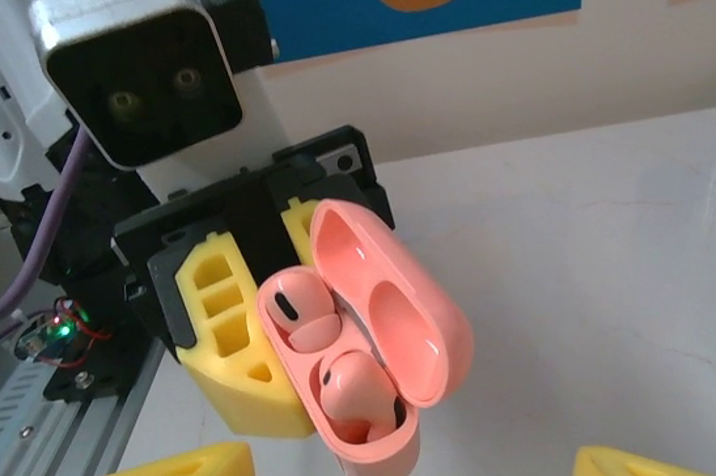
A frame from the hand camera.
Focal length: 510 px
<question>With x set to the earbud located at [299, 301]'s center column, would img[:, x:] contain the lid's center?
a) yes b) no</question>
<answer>a) yes</answer>
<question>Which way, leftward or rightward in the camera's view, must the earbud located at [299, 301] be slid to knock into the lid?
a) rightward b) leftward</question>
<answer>a) rightward</answer>
